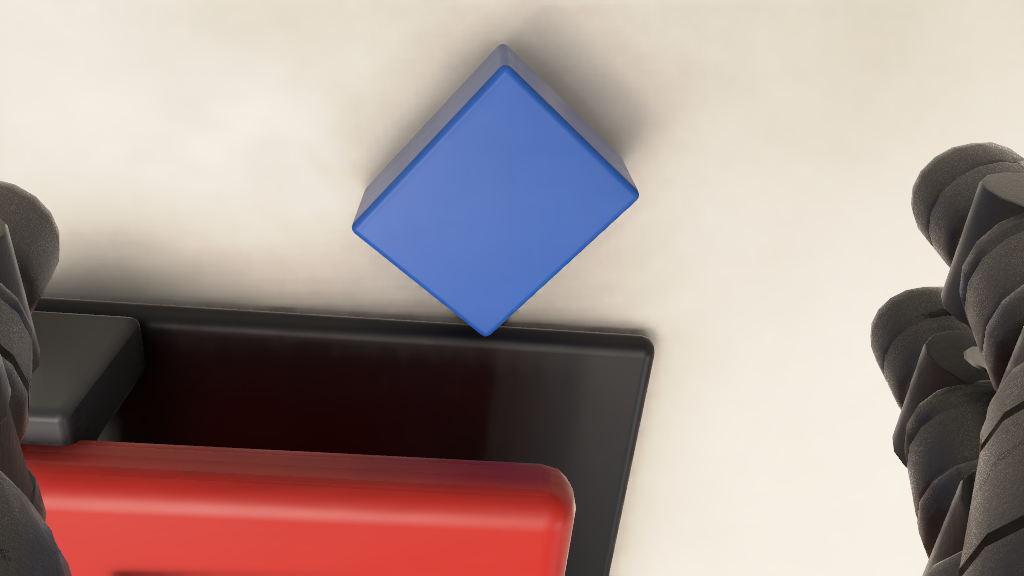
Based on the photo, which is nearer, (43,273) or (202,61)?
(43,273)

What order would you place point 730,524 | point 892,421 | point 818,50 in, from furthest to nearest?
point 730,524 > point 892,421 > point 818,50

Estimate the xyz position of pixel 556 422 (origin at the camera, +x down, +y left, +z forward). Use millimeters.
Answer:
(45, -15, 265)

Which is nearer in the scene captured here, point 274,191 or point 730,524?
point 274,191

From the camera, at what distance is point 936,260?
0.829 feet

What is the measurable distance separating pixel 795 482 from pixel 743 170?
4.97 inches

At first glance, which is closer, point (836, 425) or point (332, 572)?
point (332, 572)

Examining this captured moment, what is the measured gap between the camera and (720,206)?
24.2cm

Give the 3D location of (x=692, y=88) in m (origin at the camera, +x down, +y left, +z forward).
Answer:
(-0.056, -0.051, 0.225)

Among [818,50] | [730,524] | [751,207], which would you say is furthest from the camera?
[730,524]

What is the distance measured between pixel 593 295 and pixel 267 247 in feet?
0.34

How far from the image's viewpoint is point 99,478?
0.641 ft

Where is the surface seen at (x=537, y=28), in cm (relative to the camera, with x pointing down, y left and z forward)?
(-7.0, -0.7, 21.6)

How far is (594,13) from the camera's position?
214 mm

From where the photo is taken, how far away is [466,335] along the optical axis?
25.0cm

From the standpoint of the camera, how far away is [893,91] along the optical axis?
0.745 feet

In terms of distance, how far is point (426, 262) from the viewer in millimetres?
214

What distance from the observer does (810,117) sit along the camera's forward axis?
230 mm

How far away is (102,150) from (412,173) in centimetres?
9.6

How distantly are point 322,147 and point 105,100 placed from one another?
60mm

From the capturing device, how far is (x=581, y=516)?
28.5 cm

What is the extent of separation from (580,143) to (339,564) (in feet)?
0.41

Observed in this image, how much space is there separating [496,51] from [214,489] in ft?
0.44
